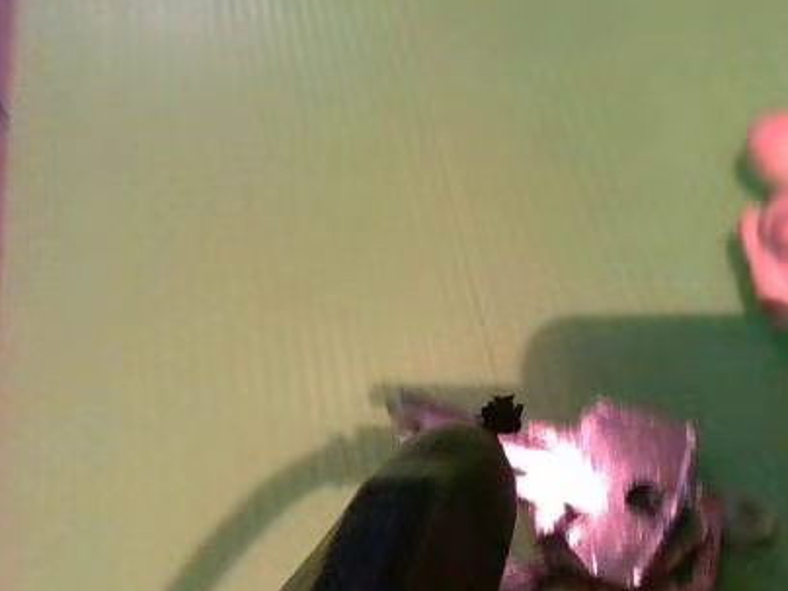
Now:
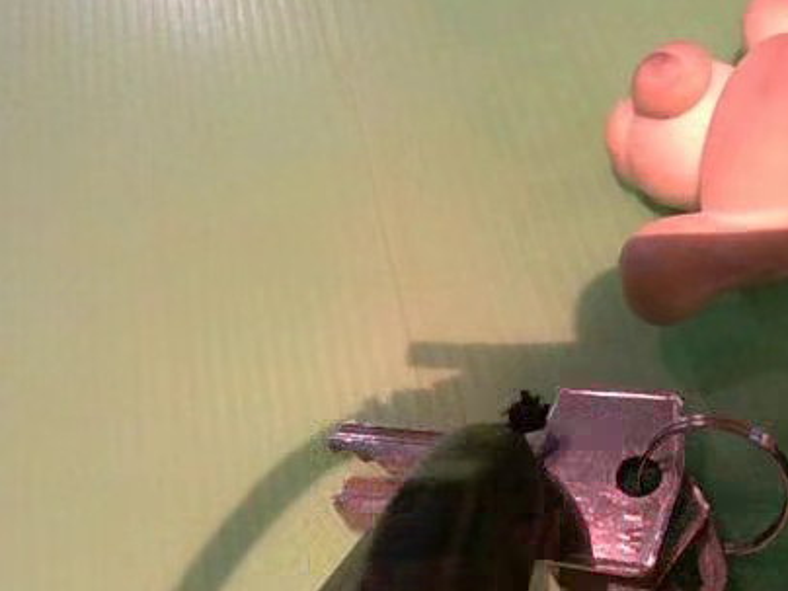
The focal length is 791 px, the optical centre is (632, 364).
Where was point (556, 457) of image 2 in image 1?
moved
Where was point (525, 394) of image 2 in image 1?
moved
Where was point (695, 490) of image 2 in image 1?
moved
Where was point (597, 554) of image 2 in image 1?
moved
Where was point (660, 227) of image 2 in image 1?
moved
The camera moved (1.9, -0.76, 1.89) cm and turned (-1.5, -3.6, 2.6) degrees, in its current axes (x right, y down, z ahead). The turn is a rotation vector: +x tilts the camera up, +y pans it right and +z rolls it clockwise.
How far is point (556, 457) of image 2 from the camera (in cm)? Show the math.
Same point in image 1: it moved, so can't triangulate
Depth ≈ 10.2 cm
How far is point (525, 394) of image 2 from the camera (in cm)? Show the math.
Same point in image 1: it moved, so can't triangulate
Depth ≈ 11.4 cm
